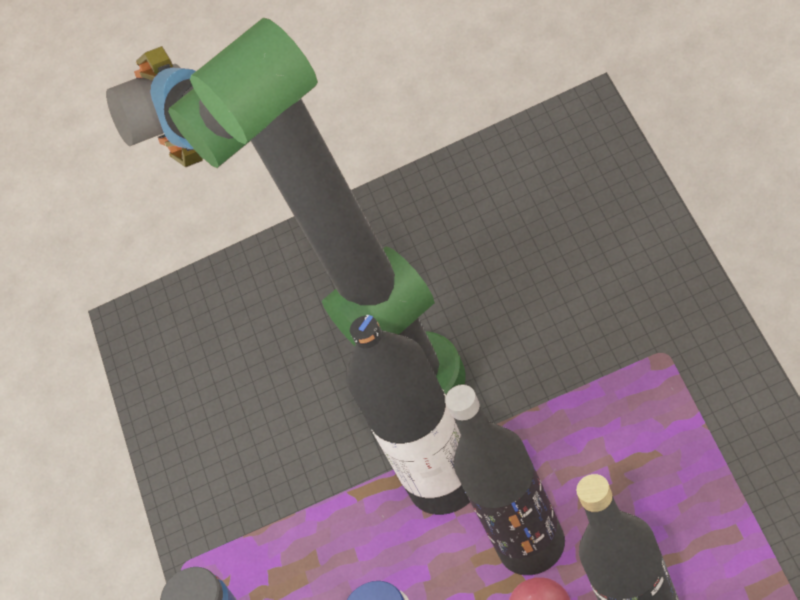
Seen from the camera, the bottle seen at (x=406, y=414) lies at a depth of 2.0 m.
The scene depth at the point at (x=430, y=221) is 2.4 m.
From where the picture was taken, the point at (x=401, y=173) is about 2.5 m away.
From the lens, the point at (x=320, y=285) is about 2.4 m away.
The photo places the point at (x=149, y=388) at a depth of 2.4 m.
The camera sees the point at (x=650, y=375) at a depth of 2.2 m.
The camera sees the point at (x=454, y=491) at a depth of 2.2 m.
Measured from the camera, the point at (x=528, y=599) is 2.0 m away.
